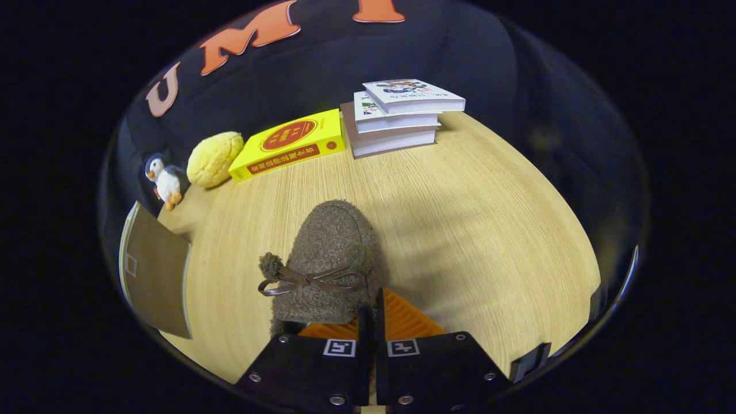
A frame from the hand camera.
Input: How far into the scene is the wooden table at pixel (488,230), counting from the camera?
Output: approx. 19.0 cm
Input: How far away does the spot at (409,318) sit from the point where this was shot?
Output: approx. 9.6 cm
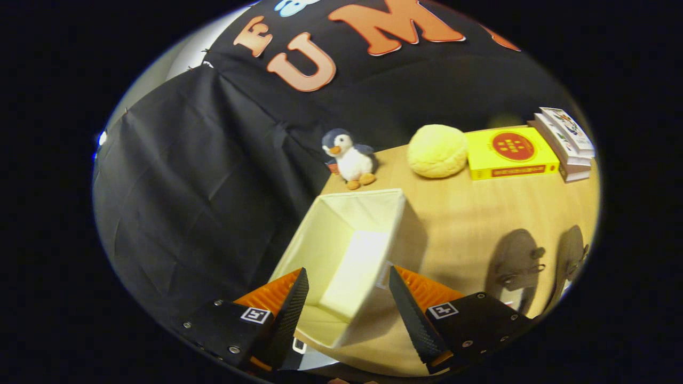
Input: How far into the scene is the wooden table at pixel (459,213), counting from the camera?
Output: approx. 32.3 cm
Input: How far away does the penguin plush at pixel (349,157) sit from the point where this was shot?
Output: approx. 52.8 cm
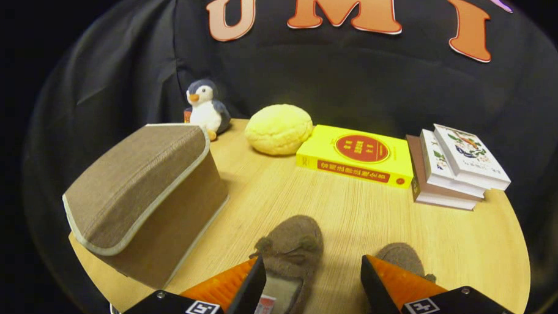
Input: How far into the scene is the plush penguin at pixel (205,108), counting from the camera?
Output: approx. 59.8 cm
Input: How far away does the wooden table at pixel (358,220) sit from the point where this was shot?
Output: approx. 31.7 cm
